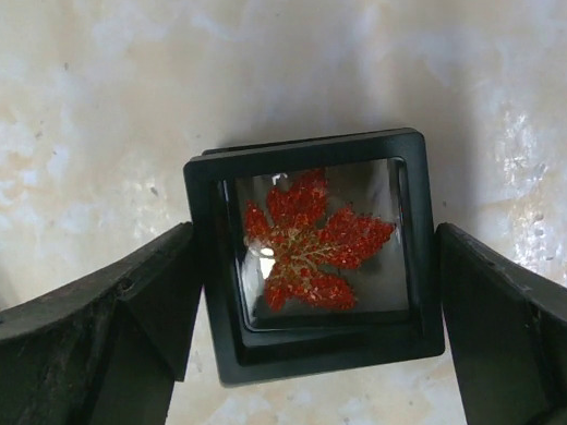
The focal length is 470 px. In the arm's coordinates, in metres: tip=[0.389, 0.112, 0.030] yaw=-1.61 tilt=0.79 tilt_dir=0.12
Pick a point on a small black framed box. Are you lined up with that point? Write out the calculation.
Small black framed box: at (311, 207)
Where the gripper would land if lowered vertically: (317, 232)
Error right in the picture ≈ -0.001 m
Error up in the picture ≈ 0.009 m
Picture right, in the arm's axes = (cos(yaw), sin(yaw)) = (cos(-1.61), sin(-1.61)) = (-0.039, -0.999)
Picture up, in the arm's axes = (-sin(yaw), cos(yaw)) = (0.999, -0.039)
Move = error right * picture right + error up * picture up = -0.001 * (-0.039, -0.999) + 0.009 * (0.999, -0.039) = (0.009, 0.001) m
Goal = tip + move = (0.389, 0.112) + (0.009, 0.001) = (0.398, 0.113) m
Distance to move = sqrt(0.009^2 + 0.001^2) = 0.009 m
Lined up (within 0.02 m)? 0.009 < 0.02, so yes
